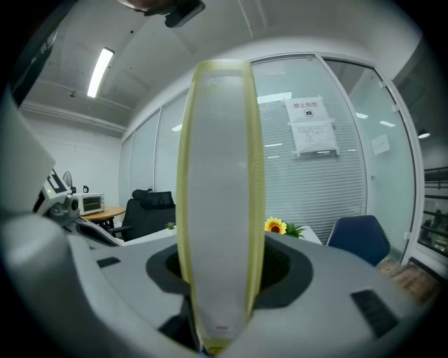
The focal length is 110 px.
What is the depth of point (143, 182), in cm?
144.0
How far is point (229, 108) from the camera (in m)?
0.065
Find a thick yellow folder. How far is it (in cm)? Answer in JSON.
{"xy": [220, 196], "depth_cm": 6.1}
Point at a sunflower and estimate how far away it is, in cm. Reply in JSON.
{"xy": [275, 226], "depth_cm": 35.9}
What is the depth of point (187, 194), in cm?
6.0
